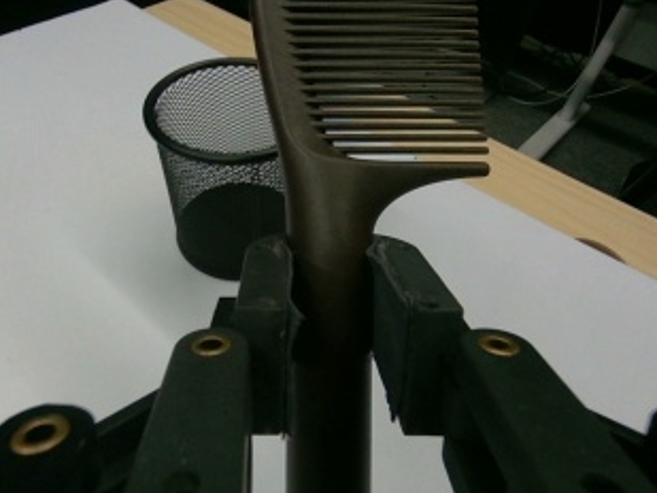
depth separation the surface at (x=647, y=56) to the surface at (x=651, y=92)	325 mm.
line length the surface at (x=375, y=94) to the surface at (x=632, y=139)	1783 mm.
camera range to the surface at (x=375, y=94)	96 mm.
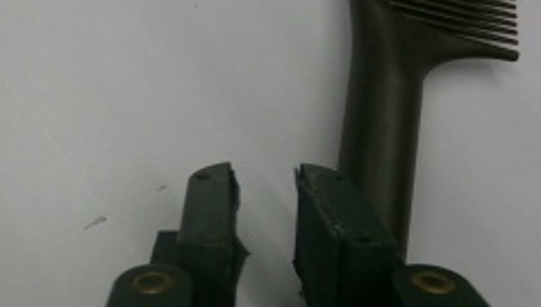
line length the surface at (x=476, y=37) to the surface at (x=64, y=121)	112 mm.
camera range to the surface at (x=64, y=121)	128 mm.
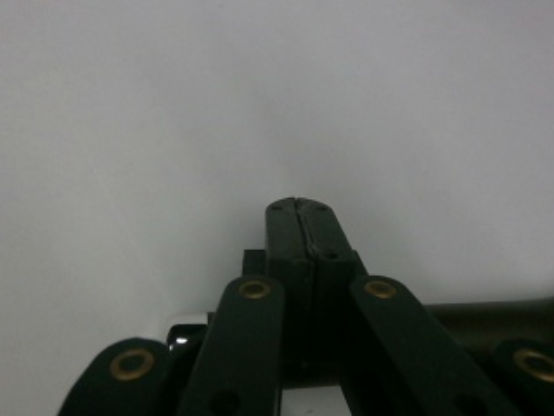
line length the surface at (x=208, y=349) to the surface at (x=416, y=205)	91 mm.
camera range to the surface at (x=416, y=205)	124 mm.
